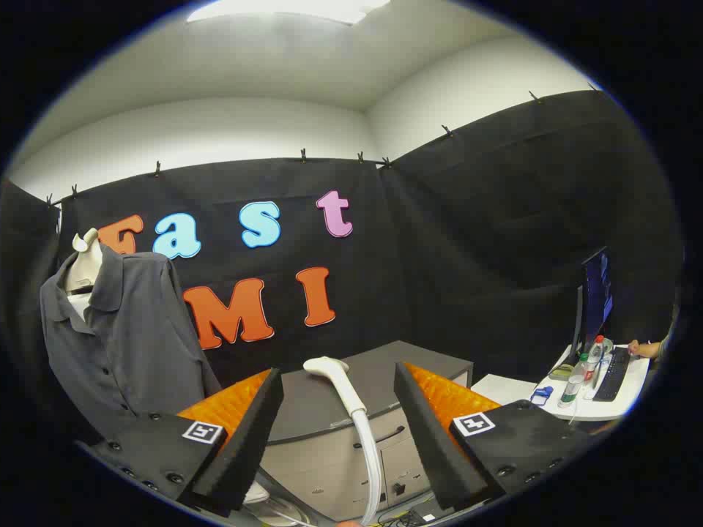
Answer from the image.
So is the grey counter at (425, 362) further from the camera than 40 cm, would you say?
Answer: Yes
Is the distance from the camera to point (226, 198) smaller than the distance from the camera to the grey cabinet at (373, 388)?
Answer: No
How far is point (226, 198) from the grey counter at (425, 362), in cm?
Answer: 117.1 cm
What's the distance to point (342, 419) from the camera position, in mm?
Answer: 361 mm
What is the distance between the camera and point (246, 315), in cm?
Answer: 98.3 cm
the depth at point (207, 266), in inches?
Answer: 36.5 in
